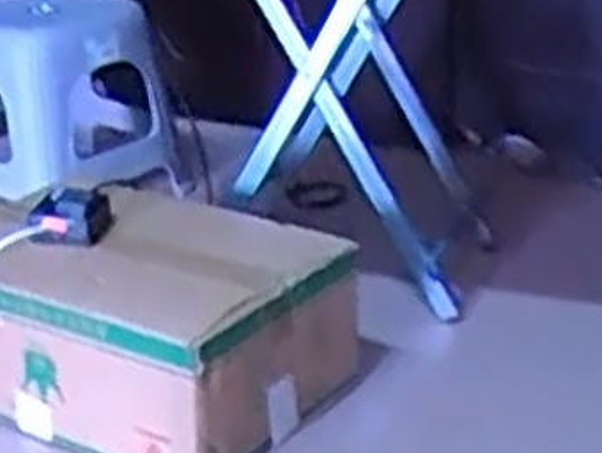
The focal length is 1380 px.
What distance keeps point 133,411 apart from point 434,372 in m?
0.516

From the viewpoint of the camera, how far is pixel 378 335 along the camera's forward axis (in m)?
1.773

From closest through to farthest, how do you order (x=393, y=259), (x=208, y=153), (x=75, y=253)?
(x=75, y=253) < (x=393, y=259) < (x=208, y=153)

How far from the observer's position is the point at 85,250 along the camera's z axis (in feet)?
4.822

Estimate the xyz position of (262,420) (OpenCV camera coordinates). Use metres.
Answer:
(-0.039, 0.197, 1.400)

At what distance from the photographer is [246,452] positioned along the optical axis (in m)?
1.396

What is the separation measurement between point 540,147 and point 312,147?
0.405 meters

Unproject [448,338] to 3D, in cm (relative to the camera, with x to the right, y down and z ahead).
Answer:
(19.0, 14.5, 177.0)

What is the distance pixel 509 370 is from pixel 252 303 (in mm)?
487

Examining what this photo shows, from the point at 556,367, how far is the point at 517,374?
1.97 inches

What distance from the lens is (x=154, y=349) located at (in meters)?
1.321

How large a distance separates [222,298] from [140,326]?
88mm

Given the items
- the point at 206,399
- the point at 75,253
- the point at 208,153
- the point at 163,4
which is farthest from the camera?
the point at 163,4

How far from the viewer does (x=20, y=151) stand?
186.0cm

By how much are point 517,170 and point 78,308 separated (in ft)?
3.203

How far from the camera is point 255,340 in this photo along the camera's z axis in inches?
55.37

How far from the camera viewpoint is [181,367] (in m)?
1.310

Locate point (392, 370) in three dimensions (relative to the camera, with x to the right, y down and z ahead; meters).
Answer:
(0.117, 0.184, 1.758)

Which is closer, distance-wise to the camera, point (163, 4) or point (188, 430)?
point (188, 430)

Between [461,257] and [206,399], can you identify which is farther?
[461,257]

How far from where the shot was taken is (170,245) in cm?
149.7

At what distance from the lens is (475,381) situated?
5.749 feet

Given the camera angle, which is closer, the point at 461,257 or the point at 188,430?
the point at 188,430
